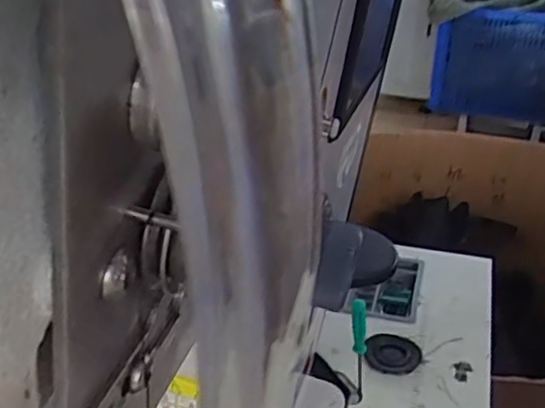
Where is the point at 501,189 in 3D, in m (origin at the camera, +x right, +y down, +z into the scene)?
(0.466, -0.030, 1.403)

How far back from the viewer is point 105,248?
0.101 metres

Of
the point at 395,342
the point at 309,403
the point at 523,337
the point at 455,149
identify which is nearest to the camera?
the point at 309,403

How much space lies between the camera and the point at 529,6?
265.5cm

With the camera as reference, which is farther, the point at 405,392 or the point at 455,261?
the point at 455,261

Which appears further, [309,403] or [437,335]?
[437,335]

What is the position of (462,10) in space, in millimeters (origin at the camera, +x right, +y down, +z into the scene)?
(714, -729, 2576)

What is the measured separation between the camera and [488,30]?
2.540 m

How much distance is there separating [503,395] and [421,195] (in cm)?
67.9

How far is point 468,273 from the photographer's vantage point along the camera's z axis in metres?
0.735

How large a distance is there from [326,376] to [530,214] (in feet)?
3.113

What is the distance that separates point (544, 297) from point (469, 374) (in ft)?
2.497

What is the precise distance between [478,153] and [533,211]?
6.80 inches

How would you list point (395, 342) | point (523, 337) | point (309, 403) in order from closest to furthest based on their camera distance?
point (309, 403) → point (395, 342) → point (523, 337)

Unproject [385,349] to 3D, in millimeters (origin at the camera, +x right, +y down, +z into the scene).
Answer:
(103, 134, 623)

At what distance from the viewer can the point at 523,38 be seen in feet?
8.393

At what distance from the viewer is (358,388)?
58.4 centimetres

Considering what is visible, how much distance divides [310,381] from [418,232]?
85.9 centimetres

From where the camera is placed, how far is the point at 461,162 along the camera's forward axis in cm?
140.6

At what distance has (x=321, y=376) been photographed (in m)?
0.599

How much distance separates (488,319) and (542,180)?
0.810 meters

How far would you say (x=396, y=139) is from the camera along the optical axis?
1.386 metres

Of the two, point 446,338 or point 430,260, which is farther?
point 430,260
